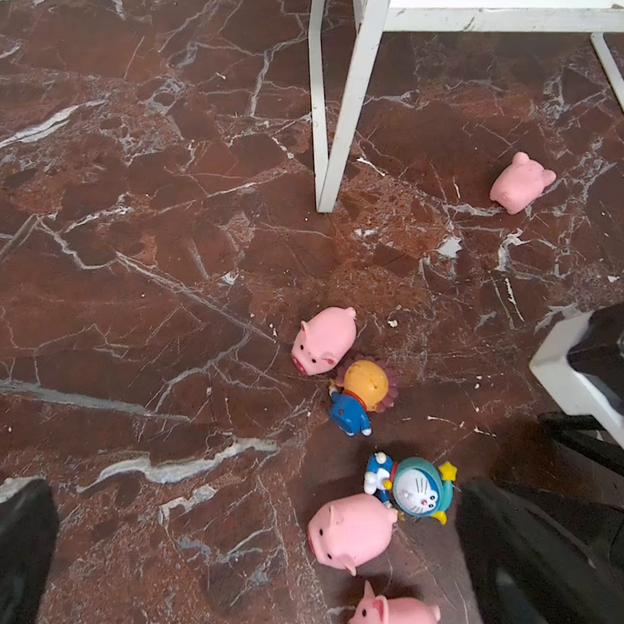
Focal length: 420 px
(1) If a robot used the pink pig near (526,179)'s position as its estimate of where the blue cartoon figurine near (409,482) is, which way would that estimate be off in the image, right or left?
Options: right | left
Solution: right
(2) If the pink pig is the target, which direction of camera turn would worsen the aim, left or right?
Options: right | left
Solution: left
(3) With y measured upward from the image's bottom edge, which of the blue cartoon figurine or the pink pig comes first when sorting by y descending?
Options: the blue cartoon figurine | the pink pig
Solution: the pink pig
